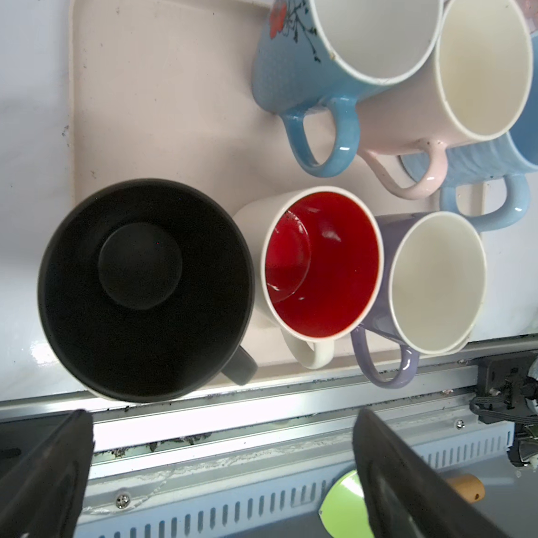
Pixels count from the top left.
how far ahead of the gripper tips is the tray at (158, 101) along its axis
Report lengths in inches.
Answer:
7.2
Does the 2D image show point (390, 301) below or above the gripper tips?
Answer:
above
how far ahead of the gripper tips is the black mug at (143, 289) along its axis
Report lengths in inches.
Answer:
4.9
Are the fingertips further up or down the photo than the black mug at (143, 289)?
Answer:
down
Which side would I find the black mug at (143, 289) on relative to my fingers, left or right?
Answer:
left
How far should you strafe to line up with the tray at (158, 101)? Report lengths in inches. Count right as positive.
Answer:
-1.7
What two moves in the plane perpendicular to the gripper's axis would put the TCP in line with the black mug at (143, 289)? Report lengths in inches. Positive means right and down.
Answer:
-2.1, 1.3
